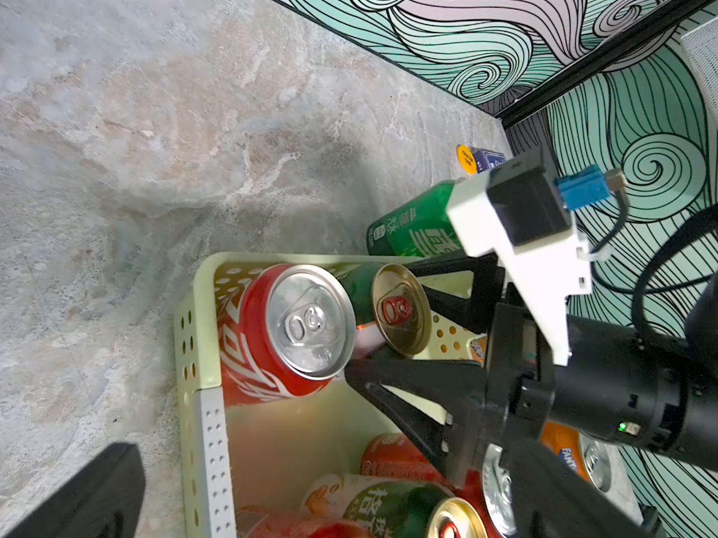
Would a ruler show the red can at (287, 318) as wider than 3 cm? yes
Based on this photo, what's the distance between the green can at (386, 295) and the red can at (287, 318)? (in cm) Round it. 7 cm
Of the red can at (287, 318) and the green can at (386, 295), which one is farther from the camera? The green can is further away.
